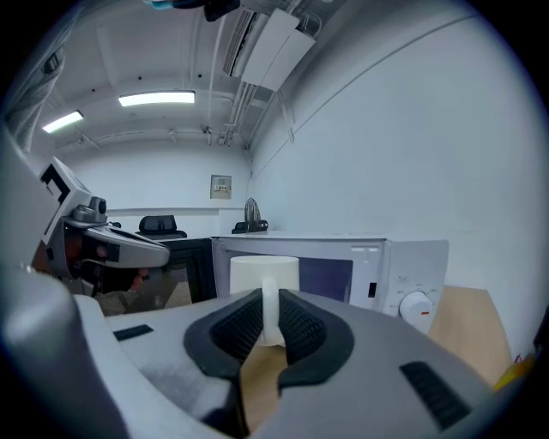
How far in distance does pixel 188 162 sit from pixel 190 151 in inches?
10.90

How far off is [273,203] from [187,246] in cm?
170.8

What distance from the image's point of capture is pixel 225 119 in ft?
6.95

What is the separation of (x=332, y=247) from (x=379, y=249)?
63 mm

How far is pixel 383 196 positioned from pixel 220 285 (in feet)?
2.86

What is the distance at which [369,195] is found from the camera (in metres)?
0.69

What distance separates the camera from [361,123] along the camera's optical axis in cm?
65.5

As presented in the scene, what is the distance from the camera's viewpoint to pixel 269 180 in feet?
6.60

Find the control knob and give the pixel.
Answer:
(416, 307)

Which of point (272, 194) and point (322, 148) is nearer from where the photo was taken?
point (322, 148)

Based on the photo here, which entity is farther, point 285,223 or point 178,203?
point 178,203

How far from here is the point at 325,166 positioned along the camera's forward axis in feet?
3.28

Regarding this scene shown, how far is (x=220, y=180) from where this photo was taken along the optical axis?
268.1 cm

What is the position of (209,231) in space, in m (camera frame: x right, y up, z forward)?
(-1.403, -0.198, 2.630)

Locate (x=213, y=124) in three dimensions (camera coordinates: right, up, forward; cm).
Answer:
(-125.4, 200.6, 213.0)

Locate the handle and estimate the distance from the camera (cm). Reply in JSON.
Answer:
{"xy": [270, 304], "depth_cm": 10.1}

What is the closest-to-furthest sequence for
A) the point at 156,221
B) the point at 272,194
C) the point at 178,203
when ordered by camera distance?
the point at 156,221 < the point at 272,194 < the point at 178,203

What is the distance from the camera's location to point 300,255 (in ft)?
0.64

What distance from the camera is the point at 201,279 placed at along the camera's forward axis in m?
0.26
